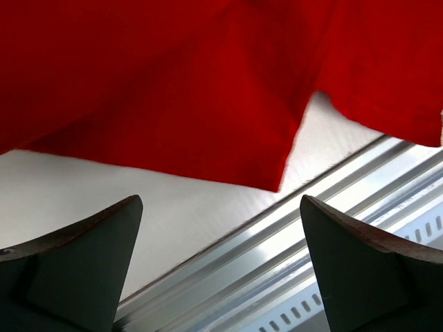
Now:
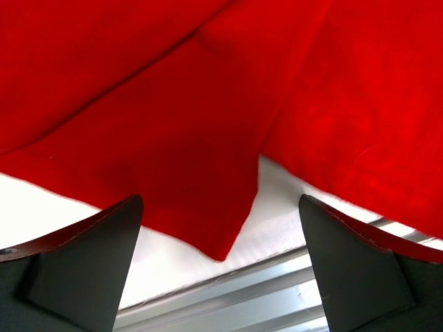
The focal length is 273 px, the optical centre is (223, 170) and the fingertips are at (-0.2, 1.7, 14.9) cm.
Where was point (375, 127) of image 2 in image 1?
[377, 64]
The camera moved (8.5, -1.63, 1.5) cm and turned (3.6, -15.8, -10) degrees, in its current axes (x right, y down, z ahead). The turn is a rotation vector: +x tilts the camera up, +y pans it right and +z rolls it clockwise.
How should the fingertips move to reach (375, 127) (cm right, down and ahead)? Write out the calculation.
Match in image 1: (377, 64)
Lens distortion: small
Without the rotation = (377, 64) rotated by (-3.6, 15.8, 10) degrees = (513, 102)
Shift in x = 513 − 375 = 138 px
Pixels from centre = 513 − 223 = 290 px
Depth = (focal length × move right − pixels from centre × move ahead) / shift = (273 × 8.5 − 290 × 1.5) / 138 = (2320.5 − 435) / 138 = 1885.5 / 138 = 13.7 cm
Right of the camera = (x − centre x) × depth / focal length = (375 − 223) × 13.7 / 273 = 7.6 cm
Down from the camera = (y − centre y) × depth / focal length = (127 − 170) × 13.7 / 273 = -2.2 cm
From the fingertips = (right, down, depth) − fingertips = (7.6, -2.2, 13.7) − (-0.2, 1.7, 14.9) = (7.8, -3.9, -1.2) cm
Between the fingers? no
